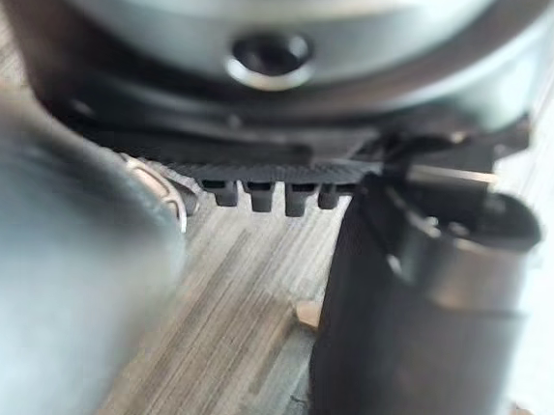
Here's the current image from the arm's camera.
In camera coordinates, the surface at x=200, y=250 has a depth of 61.3 centimetres.
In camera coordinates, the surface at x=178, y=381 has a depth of 61.9 centimetres.
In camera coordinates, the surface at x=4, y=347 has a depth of 6.9 centimetres.
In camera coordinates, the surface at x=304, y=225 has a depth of 68.4 centimetres.
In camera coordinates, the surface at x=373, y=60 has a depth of 4.8 centimetres.
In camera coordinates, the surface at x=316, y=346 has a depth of 6.9 centimetres.
